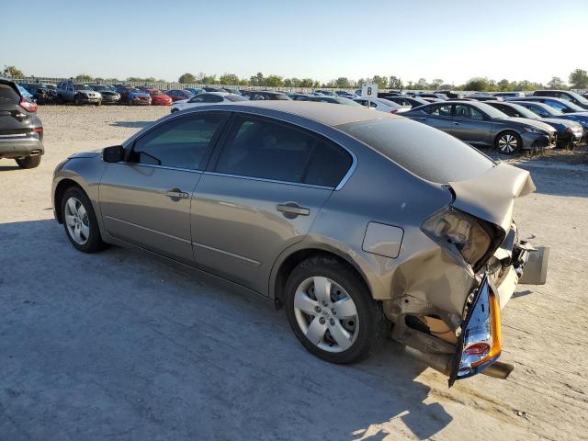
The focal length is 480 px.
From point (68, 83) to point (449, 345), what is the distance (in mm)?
37952

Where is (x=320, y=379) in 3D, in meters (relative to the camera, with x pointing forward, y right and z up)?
(3.03, 0.17, -1.02)

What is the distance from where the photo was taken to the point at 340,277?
2.98 metres

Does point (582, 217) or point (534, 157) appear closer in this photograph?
point (582, 217)

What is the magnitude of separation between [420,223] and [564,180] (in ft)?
29.9

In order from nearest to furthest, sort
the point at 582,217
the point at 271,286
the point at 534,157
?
the point at 271,286, the point at 582,217, the point at 534,157

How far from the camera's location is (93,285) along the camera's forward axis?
169 inches

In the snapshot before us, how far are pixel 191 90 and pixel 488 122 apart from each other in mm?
35269

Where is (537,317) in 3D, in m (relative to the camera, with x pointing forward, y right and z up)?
(3.93, 2.01, -0.80)

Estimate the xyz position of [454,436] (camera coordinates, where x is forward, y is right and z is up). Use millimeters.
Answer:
(2574, 869, -1172)

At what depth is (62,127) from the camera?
60.1ft

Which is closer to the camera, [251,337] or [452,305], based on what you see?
[452,305]

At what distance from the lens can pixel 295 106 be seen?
12.5 ft

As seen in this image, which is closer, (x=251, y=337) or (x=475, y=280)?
(x=475, y=280)

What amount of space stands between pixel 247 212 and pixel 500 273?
5.94ft

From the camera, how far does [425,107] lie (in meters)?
15.2

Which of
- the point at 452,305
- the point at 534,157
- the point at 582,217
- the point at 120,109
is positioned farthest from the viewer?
the point at 120,109

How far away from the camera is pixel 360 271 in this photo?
2879 mm

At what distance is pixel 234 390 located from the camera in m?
2.91

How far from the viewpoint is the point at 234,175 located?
11.9 ft

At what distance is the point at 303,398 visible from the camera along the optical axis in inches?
112

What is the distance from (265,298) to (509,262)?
1757 mm

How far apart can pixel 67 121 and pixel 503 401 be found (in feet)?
71.7
